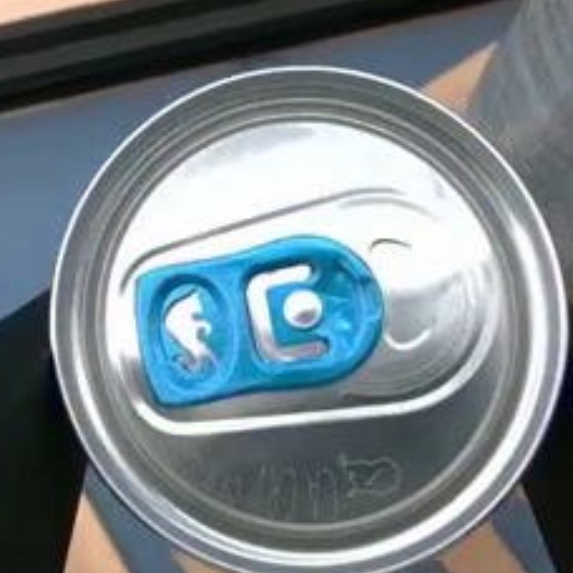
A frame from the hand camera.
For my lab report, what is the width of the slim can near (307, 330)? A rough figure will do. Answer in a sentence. To grasp the slim can near (307, 330), the gripper must open about 5 centimeters.
